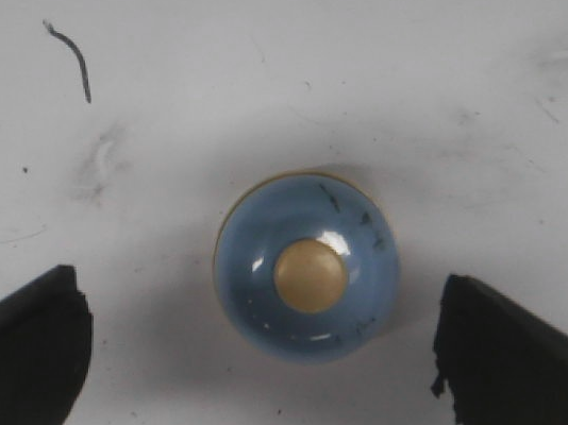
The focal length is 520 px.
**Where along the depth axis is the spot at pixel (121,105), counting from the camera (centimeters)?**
19.0 centimeters

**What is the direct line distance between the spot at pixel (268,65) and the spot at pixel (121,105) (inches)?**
2.2 inches

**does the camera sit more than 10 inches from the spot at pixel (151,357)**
No

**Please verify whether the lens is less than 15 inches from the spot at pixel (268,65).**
Yes

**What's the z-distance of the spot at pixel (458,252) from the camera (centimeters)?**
18.8 centimeters

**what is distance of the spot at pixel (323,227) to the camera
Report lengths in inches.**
6.0 inches

